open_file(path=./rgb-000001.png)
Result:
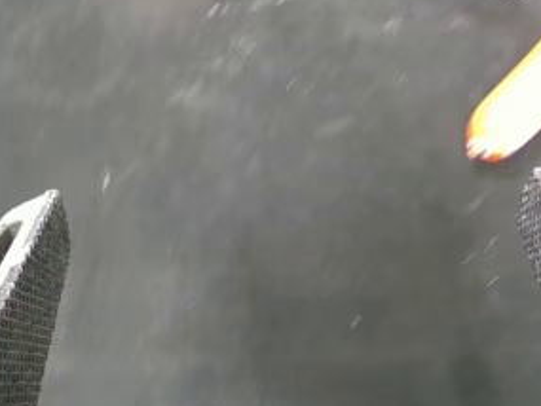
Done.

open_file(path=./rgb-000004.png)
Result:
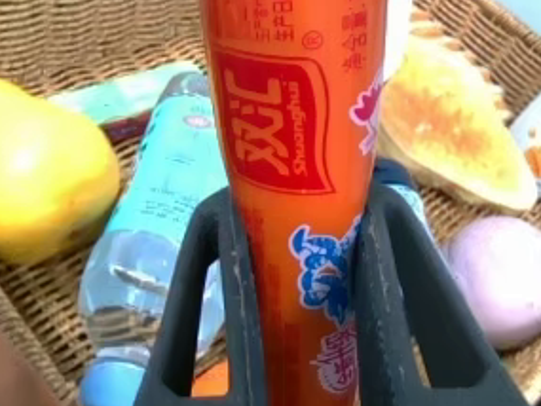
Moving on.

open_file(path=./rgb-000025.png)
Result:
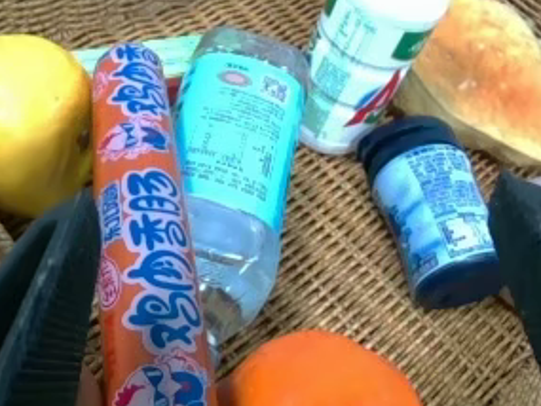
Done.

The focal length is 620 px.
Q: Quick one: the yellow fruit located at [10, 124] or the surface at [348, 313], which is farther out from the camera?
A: surface at [348, 313]
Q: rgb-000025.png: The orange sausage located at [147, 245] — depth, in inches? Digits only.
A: 7
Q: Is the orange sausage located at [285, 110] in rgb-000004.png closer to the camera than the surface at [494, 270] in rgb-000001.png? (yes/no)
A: Yes.
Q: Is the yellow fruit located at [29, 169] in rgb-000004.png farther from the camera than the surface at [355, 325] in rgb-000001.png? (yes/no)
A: No.
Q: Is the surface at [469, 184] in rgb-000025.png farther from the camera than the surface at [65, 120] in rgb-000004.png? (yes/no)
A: Yes.
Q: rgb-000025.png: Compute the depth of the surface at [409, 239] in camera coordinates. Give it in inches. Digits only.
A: 11
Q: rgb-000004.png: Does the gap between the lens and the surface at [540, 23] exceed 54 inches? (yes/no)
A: No.
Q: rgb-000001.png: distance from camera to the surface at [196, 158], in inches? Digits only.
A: 12
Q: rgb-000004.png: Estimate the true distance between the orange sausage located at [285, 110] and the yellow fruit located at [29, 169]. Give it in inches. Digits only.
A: 6
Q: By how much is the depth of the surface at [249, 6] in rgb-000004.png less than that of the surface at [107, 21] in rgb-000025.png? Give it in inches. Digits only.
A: 10
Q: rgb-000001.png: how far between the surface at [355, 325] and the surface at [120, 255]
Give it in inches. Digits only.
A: 4
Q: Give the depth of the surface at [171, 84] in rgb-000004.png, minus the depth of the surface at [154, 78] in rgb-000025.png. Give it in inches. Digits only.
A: 3
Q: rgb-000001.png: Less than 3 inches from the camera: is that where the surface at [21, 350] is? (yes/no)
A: No.
